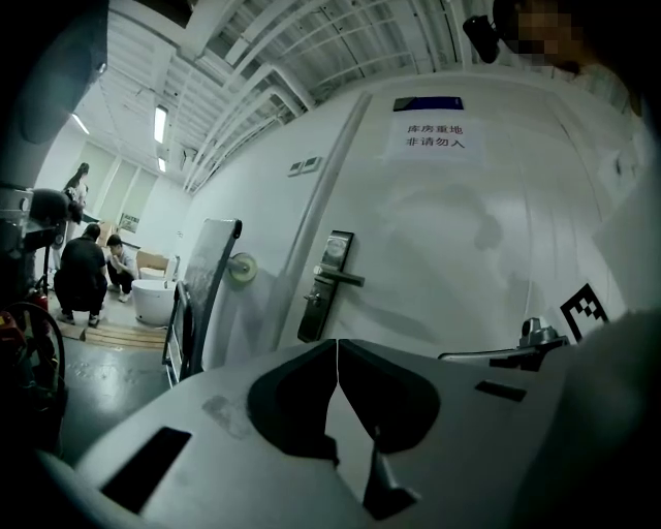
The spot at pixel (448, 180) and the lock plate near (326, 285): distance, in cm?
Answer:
42.6 cm
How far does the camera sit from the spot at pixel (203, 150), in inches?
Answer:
66.5 in
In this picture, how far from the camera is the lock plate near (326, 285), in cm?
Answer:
40.6 cm
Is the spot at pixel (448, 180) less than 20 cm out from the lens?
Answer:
nope
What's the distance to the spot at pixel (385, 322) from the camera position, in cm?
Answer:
32.5 cm
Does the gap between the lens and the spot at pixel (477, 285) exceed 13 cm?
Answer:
yep
